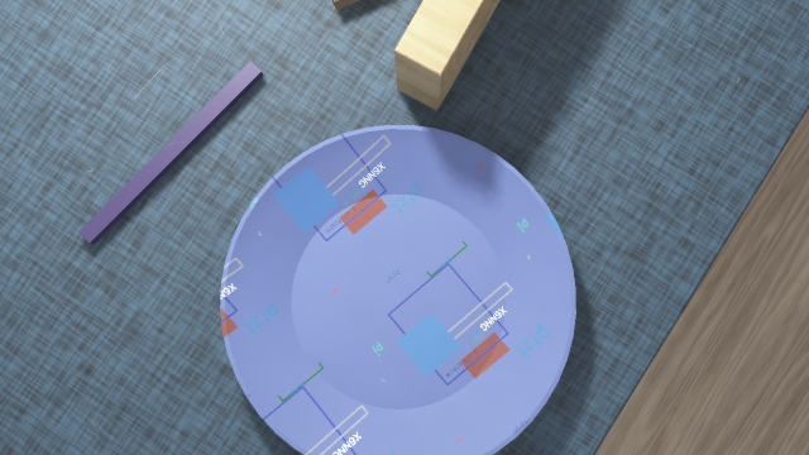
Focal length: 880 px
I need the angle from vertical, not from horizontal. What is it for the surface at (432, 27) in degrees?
90
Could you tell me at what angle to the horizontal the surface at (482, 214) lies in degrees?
28
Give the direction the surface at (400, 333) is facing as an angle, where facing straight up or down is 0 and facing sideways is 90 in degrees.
0
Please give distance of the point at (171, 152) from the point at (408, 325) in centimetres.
18.6
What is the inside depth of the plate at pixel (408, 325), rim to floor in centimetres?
2.2
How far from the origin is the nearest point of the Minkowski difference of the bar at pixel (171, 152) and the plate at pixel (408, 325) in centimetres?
5.9
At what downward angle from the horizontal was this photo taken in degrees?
84
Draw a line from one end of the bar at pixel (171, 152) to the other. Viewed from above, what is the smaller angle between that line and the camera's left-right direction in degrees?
46
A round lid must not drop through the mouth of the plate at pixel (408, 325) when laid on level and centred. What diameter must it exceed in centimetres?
21.0
